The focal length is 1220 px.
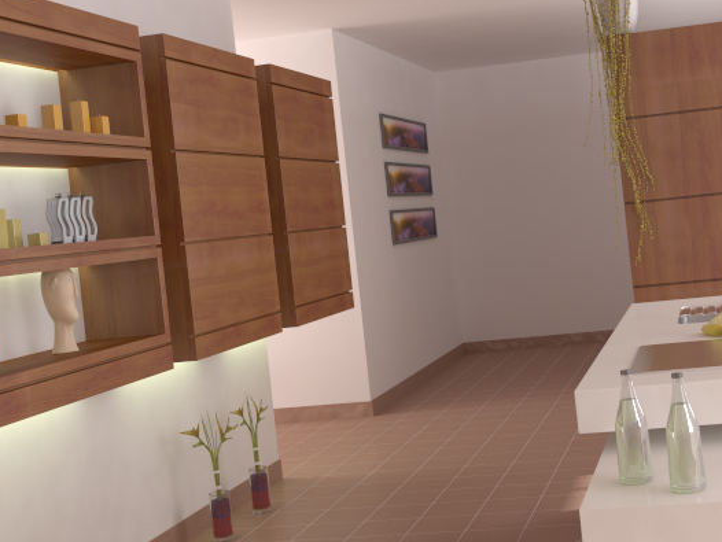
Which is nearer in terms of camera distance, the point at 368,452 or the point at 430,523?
the point at 430,523

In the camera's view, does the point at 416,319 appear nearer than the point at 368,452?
No

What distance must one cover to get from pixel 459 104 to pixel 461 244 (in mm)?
1234

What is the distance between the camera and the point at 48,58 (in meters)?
4.05

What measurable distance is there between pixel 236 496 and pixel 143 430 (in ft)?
3.06

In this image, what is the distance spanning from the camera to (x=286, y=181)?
562cm

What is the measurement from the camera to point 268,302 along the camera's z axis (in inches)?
208

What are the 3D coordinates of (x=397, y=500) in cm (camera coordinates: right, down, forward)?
(17, 101, 546)

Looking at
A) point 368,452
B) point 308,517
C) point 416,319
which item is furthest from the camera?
point 416,319

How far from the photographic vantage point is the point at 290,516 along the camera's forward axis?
5.41 m

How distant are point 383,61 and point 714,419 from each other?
660 cm

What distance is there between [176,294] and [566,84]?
6.51 m

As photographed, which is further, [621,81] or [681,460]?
[621,81]

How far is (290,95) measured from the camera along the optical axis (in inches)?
228

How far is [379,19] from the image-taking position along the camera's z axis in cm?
761

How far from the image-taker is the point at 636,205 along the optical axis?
5.63 m

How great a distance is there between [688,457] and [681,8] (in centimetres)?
651

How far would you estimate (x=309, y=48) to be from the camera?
25.7 ft

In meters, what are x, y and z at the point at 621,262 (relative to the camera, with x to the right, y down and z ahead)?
(2.24, -0.07, 10.32)

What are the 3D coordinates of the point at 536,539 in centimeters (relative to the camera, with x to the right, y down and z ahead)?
(65, 100, 452)

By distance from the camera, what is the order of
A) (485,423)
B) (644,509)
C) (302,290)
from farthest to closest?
(485,423), (302,290), (644,509)

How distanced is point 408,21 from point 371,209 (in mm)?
1320

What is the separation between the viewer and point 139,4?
518 centimetres
